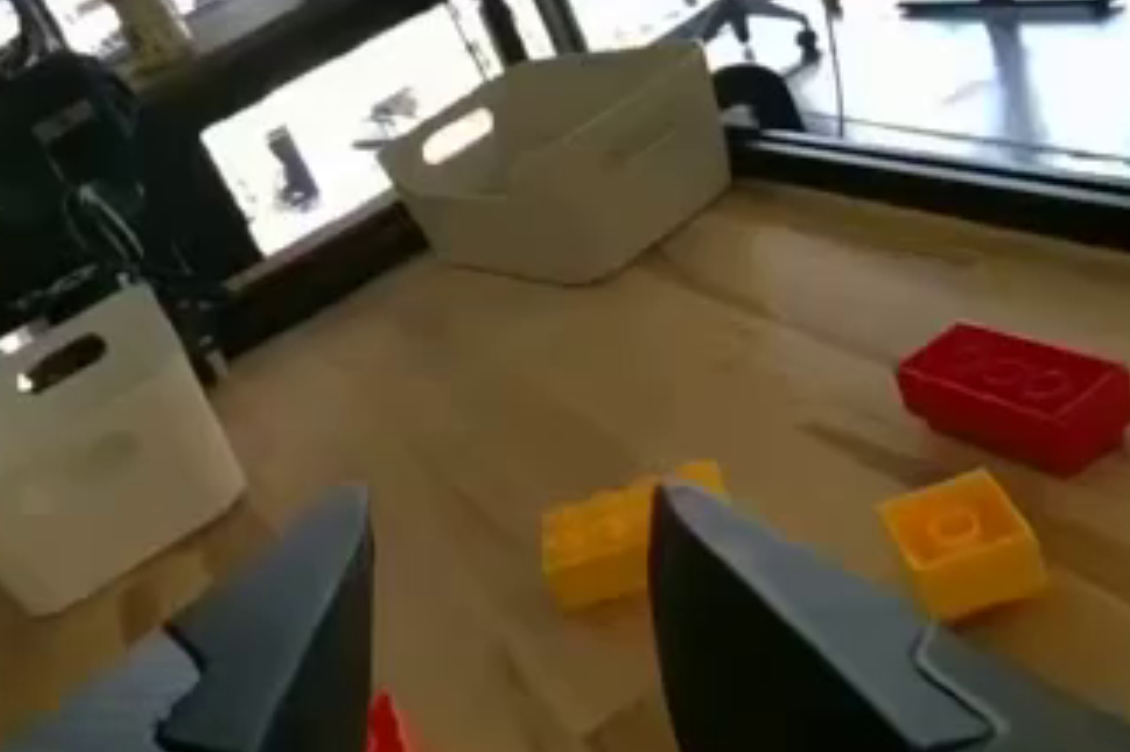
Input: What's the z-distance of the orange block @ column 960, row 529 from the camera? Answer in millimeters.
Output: 308
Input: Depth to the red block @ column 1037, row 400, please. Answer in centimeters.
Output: 34.0
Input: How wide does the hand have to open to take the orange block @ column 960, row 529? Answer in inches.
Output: 1.3
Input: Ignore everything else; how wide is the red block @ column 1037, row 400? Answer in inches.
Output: 1.4
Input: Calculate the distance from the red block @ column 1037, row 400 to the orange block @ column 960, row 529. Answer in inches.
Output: 2.4
